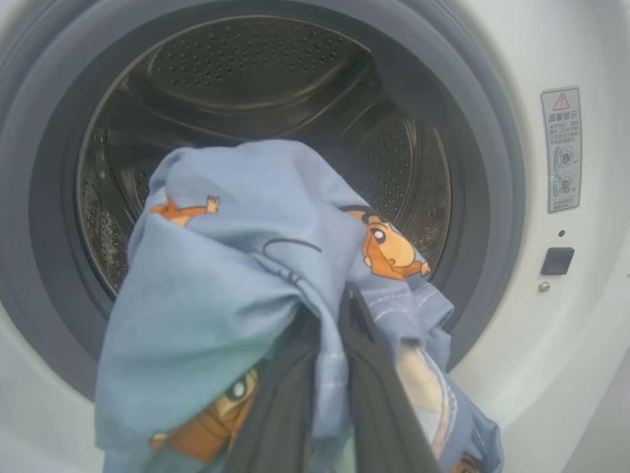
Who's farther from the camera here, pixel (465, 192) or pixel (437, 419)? Pixel (465, 192).
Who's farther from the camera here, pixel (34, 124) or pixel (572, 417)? Pixel (572, 417).
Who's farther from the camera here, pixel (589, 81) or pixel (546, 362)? Pixel (546, 362).
